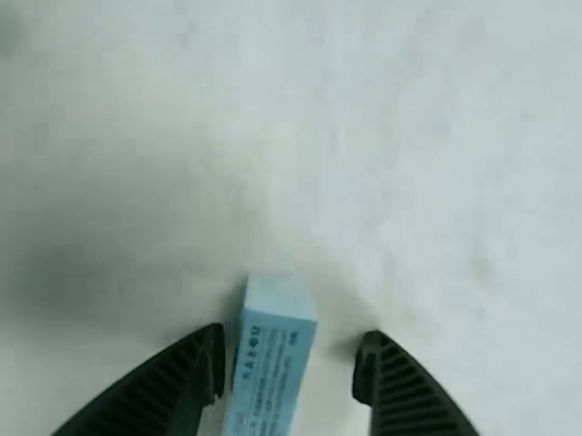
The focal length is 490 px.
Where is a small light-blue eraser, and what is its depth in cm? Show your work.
Location: (278, 318)
Endpoints: (233, 385), (298, 395)
Span in pixels = √((298 − 233)² + (395 − 385)²) = 66 px
Actual span ≈ 1.5 cm
Depth = focal length × actual span ÷ span in pixels = 490 × 1.5 ÷ 66 = 11.1 cm
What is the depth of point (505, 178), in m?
0.114
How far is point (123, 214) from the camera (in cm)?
12.1
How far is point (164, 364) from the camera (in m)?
0.112
